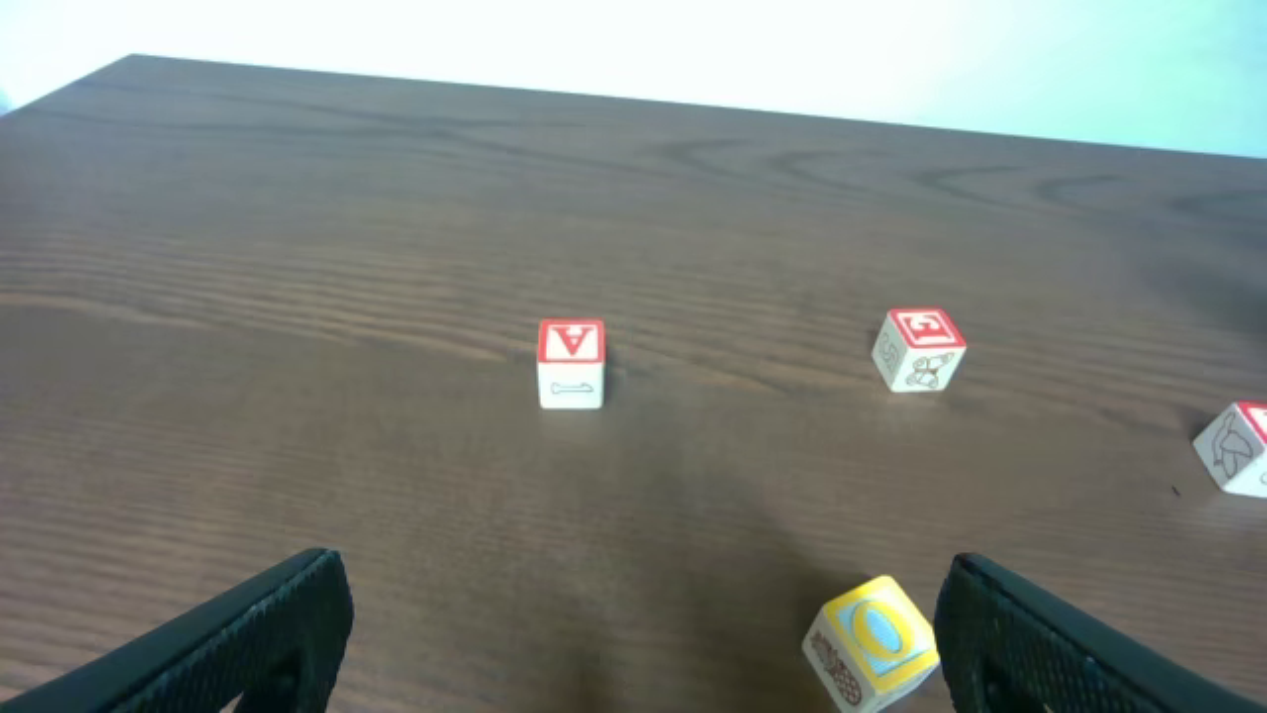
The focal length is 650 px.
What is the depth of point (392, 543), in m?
0.250
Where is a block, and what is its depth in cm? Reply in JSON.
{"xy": [868, 644], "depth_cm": 20.2}
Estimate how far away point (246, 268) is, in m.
0.371
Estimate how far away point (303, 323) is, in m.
0.340
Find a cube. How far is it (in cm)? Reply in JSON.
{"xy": [569, 339], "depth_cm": 29.8}
